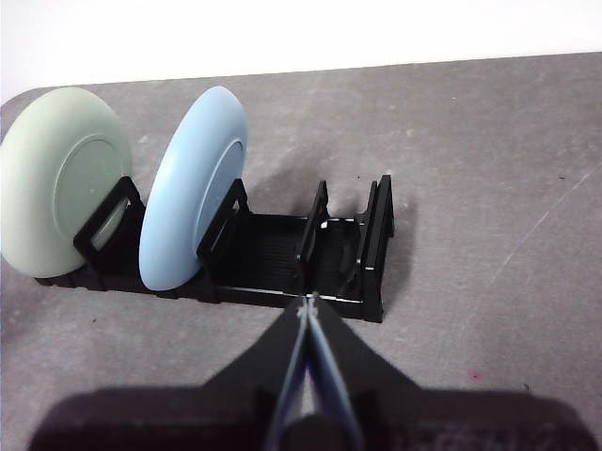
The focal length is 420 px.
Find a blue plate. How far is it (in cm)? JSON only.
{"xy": [203, 160], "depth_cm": 33.2}
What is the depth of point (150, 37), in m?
0.800
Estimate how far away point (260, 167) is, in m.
0.596
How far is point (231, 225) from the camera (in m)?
0.472
